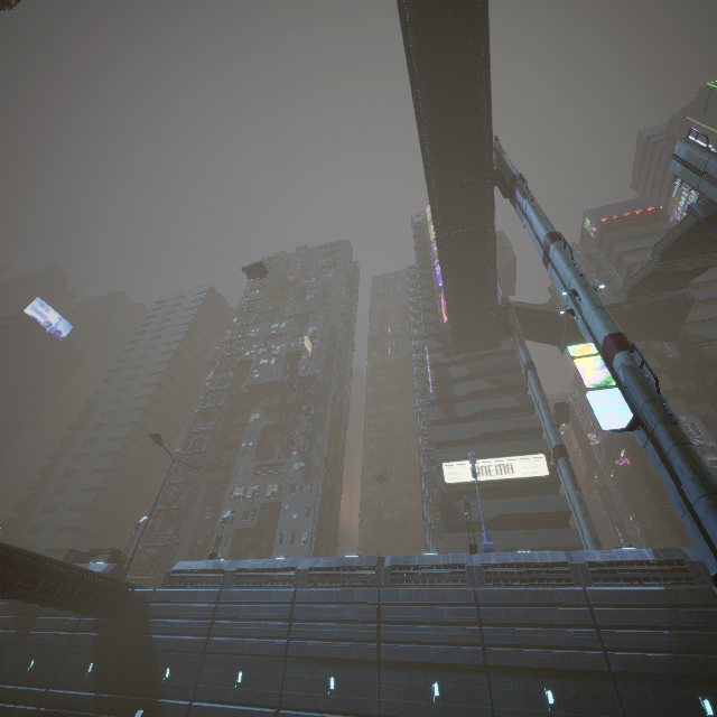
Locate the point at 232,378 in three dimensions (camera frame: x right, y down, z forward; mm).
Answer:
(-21292, 3312, 60562)

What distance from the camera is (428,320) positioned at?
52344 mm

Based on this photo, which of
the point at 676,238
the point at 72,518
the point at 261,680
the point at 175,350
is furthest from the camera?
the point at 175,350

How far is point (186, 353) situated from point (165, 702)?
67.0 m

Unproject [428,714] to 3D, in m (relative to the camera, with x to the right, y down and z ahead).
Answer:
(3.70, 18.81, 18.95)

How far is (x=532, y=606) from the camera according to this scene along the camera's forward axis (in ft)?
67.6

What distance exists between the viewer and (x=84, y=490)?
5769cm

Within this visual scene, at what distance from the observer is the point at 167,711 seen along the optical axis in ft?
73.0

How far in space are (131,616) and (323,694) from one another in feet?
53.1

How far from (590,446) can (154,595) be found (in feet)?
197

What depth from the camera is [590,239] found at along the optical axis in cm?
5866

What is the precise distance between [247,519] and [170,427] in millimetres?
36924

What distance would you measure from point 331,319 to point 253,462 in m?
29.4

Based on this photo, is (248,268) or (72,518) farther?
(72,518)

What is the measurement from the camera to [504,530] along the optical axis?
34.9 metres

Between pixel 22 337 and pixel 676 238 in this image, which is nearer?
pixel 676 238

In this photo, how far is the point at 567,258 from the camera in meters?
19.9

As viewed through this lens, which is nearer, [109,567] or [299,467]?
[109,567]

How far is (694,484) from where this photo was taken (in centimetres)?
1147

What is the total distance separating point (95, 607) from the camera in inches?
1011

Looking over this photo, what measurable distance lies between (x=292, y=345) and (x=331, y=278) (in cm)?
2283

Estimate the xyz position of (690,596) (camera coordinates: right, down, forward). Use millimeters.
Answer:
(17445, 12503, 18828)

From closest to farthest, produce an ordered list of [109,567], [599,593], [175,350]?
[599,593] → [109,567] → [175,350]
